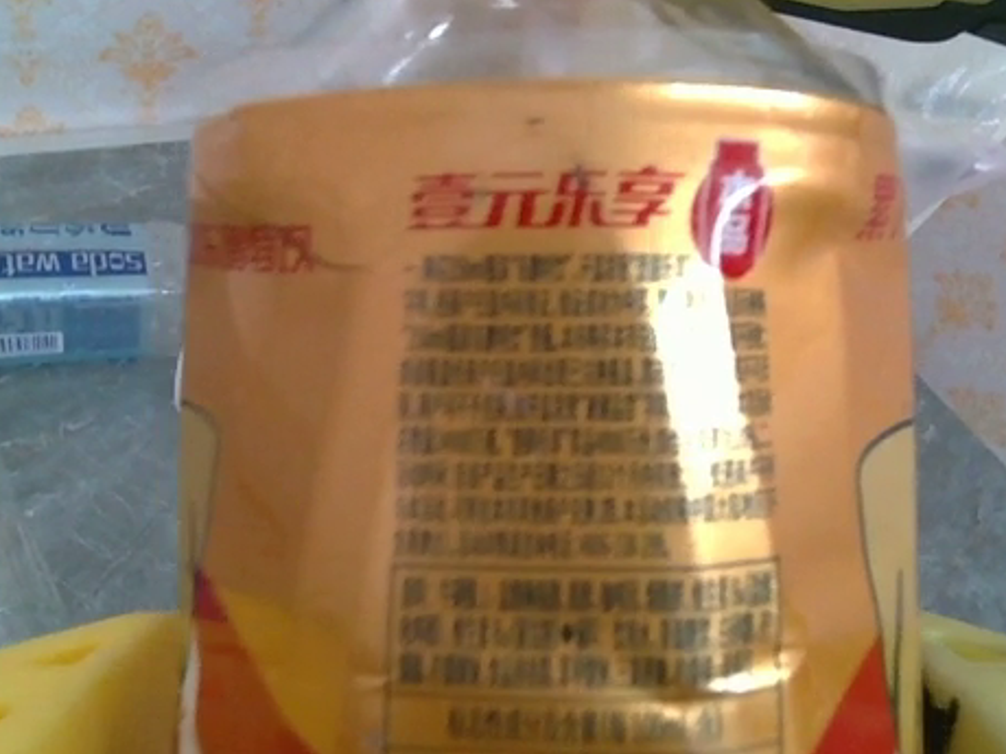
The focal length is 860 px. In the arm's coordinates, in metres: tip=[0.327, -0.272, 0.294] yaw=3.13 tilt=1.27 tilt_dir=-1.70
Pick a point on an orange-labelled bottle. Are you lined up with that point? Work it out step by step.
Orange-labelled bottle: pixel (554, 464)
Spot straight below the gripper: (509, 654)
Error right in the picture ≈ -0.011 m (measured in the arm's xy plane; from this camera angle, the point appears right of the landing spot)
Error up in the picture ≈ -0.006 m (measured in the arm's xy plane; from this camera angle, the point appears above the landing spot)
Picture right, in the arm's axes = (cos(yaw), sin(yaw)) = (cos(3.13), sin(3.13)) = (-1.000, 0.012)
Picture up, in the arm's axes = (-sin(yaw), cos(yaw)) = (-0.012, -1.000)
Move = error right · picture right + error up · picture up = -0.011 · (-1.000, 0.012) + (-0.006) · (-0.012, -1.000) = (0.011, 0.006) m
Target = tip + move = (0.327, -0.272) + (0.011, 0.006) = (0.338, -0.266) m
Length of the move = √(0.011² + 0.006²) = 0.013 m
Lined up (within 0.02 m)? 0.013 < 0.02, so yes
